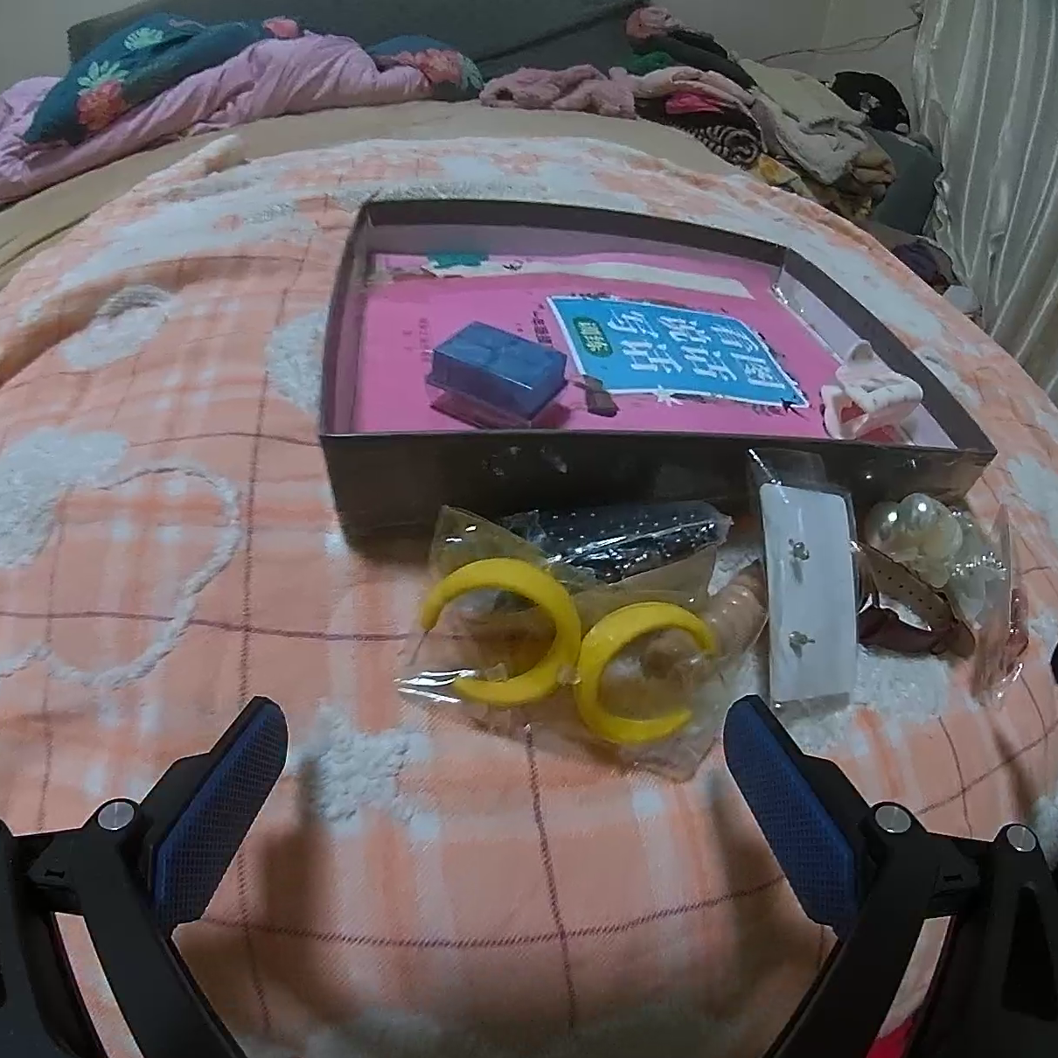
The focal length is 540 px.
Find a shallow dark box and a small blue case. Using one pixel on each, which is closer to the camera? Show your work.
Shallow dark box: at (398, 479), depth ≈ 14.2 cm
Small blue case: at (495, 377), depth ≈ 17.4 cm
Comparison: 14.2 < 17.4
Answer: shallow dark box
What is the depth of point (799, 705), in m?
0.14
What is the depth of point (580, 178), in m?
0.49
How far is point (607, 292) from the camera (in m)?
0.27
